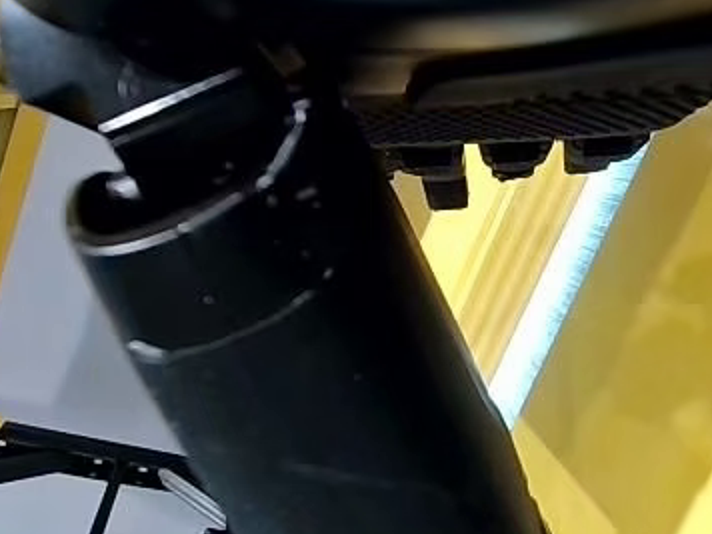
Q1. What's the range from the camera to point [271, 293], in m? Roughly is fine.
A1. The depth is 0.06 metres.

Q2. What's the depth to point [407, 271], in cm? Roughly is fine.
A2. Point [407, 271] sits about 7 centimetres away.

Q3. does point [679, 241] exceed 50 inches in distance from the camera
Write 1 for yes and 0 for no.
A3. 0

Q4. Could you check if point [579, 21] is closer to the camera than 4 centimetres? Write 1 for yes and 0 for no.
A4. 0

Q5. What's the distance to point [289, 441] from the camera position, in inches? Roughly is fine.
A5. About 3 inches.

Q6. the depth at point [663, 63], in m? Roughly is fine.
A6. Looks like 0.06 metres.

